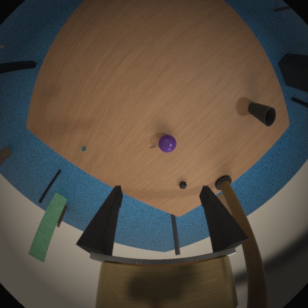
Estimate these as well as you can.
From where the picture was taken, the point at (129,168) is about 18.8 in away.
Of the cube at (182,185) and the point at (183,45), the more remote from the camera is the cube at (182,185).
Seen from the camera, the cup at (261,111) lies at a depth of 10.7 in.
The point at (35,140) and the point at (106,66) differ in depth, and the closer of them is the point at (106,66).
